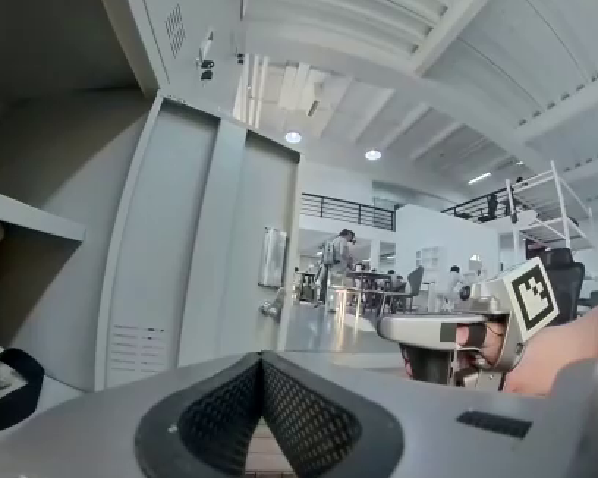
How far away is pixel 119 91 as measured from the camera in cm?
23.3

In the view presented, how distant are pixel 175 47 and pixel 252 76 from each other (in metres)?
5.472

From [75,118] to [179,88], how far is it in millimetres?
180

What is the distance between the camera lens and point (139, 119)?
0.793 feet

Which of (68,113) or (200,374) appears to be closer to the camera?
(200,374)

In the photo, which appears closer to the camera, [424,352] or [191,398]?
[191,398]

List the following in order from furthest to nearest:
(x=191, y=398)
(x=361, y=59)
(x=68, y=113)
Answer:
(x=361, y=59), (x=68, y=113), (x=191, y=398)

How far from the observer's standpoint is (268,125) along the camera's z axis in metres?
6.168

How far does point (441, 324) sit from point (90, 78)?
0.524 meters

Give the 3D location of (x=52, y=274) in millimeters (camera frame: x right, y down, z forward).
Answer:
(-314, 45, 176)

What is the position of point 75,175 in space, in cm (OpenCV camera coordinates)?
(-29.9, -9.3, 20.4)

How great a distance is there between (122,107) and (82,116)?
6.9cm

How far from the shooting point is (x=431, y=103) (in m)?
2.087

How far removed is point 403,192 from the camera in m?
7.903

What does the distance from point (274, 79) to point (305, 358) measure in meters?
6.140

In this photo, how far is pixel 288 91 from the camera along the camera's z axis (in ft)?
16.715

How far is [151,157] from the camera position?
0.255m

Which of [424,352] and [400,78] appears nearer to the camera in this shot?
[424,352]

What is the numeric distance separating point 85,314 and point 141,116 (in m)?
0.283

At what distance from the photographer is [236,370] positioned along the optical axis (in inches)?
3.27

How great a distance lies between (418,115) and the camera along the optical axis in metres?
5.333

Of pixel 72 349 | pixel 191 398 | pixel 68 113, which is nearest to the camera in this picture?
pixel 191 398

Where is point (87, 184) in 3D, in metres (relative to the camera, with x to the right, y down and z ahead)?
(-0.276, -0.079, 0.209)
